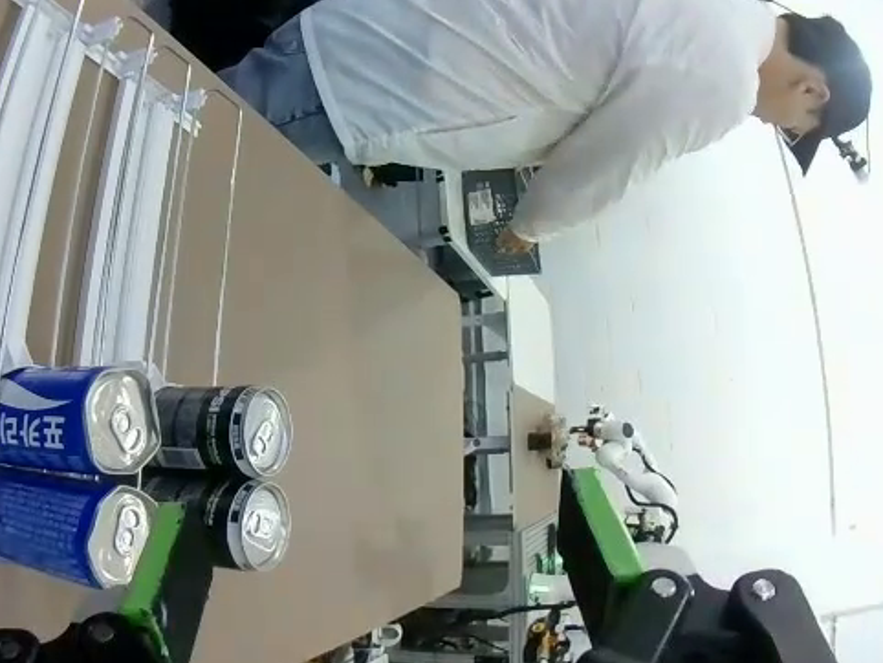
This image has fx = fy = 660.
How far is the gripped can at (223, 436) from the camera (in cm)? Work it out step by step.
Actual span ~ 4.8 cm
Opposite edges: (223, 387), (223, 469)
Span in the image = 469 - 387 = 82 px
Depth = focal length * actual span / span in the image = 660 * 4.8 / 82 = 38.6 cm
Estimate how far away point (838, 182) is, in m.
3.73
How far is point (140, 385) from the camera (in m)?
0.31
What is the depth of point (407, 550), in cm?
98.7
